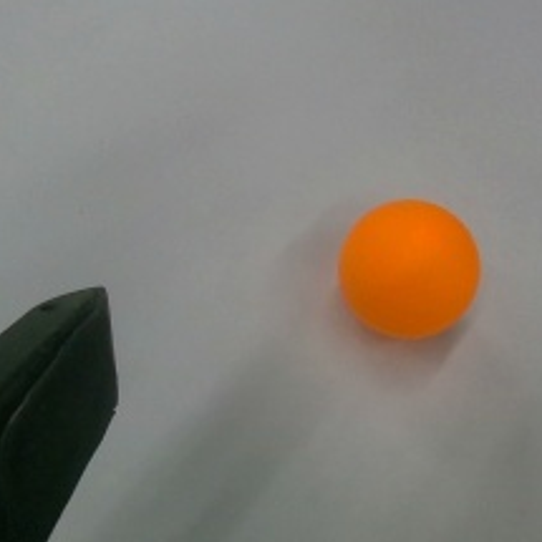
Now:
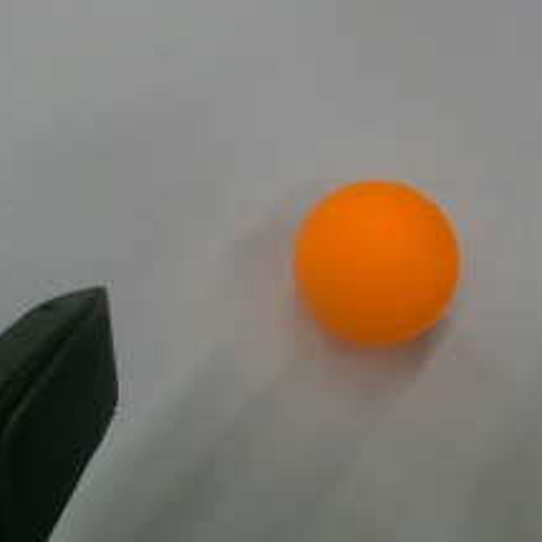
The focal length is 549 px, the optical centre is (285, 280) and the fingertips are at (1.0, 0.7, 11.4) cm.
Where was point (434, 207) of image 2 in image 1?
[460, 223]
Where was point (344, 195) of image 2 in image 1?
[383, 212]
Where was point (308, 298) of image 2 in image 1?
[351, 300]
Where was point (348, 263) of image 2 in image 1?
[387, 269]
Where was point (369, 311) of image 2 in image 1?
[403, 309]
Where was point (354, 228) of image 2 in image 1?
[392, 240]
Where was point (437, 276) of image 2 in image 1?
[460, 282]
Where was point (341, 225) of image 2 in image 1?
[380, 238]
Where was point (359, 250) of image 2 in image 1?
[396, 259]
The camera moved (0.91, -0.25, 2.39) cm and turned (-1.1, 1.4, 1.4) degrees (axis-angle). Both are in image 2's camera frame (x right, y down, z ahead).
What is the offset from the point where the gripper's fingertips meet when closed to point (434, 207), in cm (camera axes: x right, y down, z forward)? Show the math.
In image 1: (460, 223)
Lens distortion: small
Without the rotation = (460, 223) rotated by (1.1, -1.4, -1.4) degrees = (444, 209)
Shift in x = 444 - 434 = 10 px
Pixels from centre = 444 - 285 = 159 px
Depth = (focal length * move right - pixels from centre * move ahead) / shift = (549 * 0.91 - 159 * 2.39) / 10 = (499.59 - 380.01) / 10 = 119.58 / 10 = 12.0 cm
Right of the camera = (x - centre x) * depth / focal length = (434 - 285) * 12.0 / 549 = 3.3 cm
Down from the camera = (y - centre y) * depth / focal length = (207 - 280) * 12.0 / 549 = -1.6 cm
From the fingertips = (right, down, depth) - fingertips = (3.3, -1.6, 12.0) - (1.0, 0.7, 11.4) = (2.3, -2.3, 0.6) cm
Between the fingers? no
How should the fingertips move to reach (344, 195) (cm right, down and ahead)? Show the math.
In image 1: (383, 212)
Lens distortion: small
Without the rotation = (383, 212) rotated by (1.1, -1.4, -1.4) degrees = (368, 199)
Shift in x = 368 - 344 = 24 px
Pixels from centre = 368 - 285 = 83 px
Depth = (focal length * move right - pixels from centre * move ahead) / shift = (549 * 0.91 - 83 * 2.39) / 24 = (499.59 - 198.37) / 24 = 301.22 / 24 = 12.6 cm
Right of the camera = (x - centre x) * depth / focal length = (344 - 285) * 12.6 / 549 = 1.4 cm
Down from the camera = (y - centre y) * depth / focal length = (195 - 280) * 12.6 / 549 = -2.0 cm
From the fingertips = (right, down, depth) - fingertips = (1.4, -2.0, 12.6) - (1.0, 0.7, 11.4) = (0.4, -2.7, 1.2) cm
Between the fingers? no
